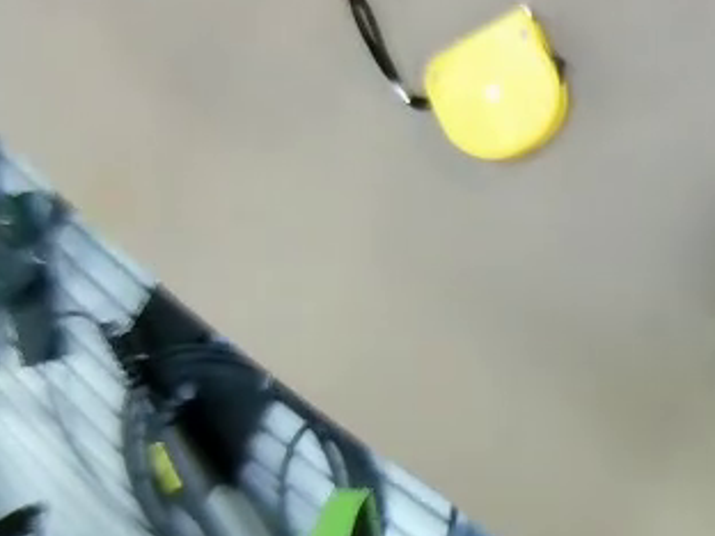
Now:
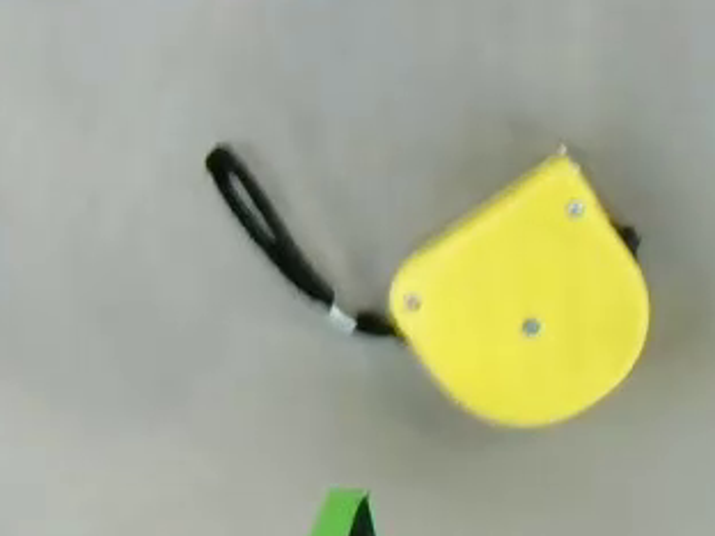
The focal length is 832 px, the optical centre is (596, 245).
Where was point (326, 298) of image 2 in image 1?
[396, 80]
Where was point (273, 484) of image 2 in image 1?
[342, 199]
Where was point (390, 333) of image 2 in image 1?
[426, 104]
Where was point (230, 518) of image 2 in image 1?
[311, 221]
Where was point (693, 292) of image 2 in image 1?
[600, 107]
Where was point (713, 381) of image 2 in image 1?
[608, 169]
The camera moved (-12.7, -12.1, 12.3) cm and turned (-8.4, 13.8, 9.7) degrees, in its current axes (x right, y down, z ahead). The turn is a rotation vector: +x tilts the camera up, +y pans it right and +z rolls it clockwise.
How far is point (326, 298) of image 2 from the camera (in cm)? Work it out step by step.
Same point in image 1: (396, 80)
Lens distortion: too large to triangulate
Depth by eye ≈ 21.3 cm
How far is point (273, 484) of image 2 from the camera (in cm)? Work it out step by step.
Same point in image 1: (342, 199)
Lens distortion: too large to triangulate
Depth by eye ≈ 23.1 cm
